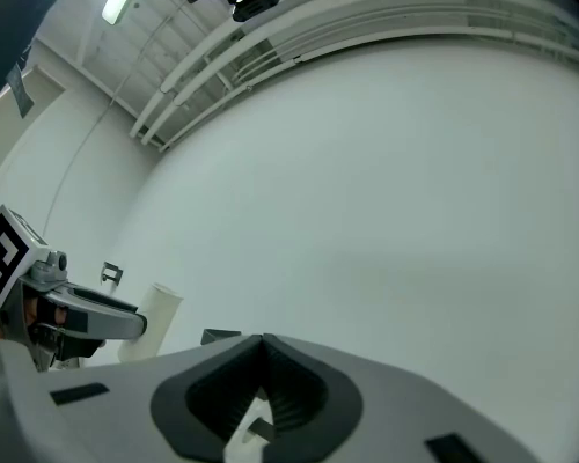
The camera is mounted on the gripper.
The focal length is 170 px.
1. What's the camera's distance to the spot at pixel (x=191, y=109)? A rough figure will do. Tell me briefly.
It's 147 cm away.
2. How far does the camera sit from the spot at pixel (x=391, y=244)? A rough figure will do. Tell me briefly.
The spot at pixel (x=391, y=244) sits about 25 cm away.
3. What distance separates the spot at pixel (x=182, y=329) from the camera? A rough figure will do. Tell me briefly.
Maybe 33 cm.
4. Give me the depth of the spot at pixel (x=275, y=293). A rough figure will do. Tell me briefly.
It's 29 cm away.
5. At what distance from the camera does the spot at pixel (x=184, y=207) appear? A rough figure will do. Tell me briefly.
63 cm.
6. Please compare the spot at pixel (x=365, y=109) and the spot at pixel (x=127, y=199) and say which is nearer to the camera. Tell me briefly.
The spot at pixel (x=365, y=109), by the look of it.
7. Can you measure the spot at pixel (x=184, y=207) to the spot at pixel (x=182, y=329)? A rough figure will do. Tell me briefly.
It's about 48 cm.
